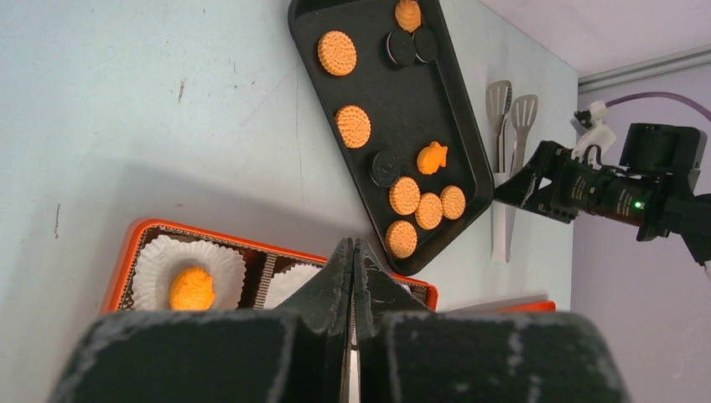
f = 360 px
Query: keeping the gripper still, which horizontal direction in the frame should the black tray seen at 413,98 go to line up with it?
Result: left
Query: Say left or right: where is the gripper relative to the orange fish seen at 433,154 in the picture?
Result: left
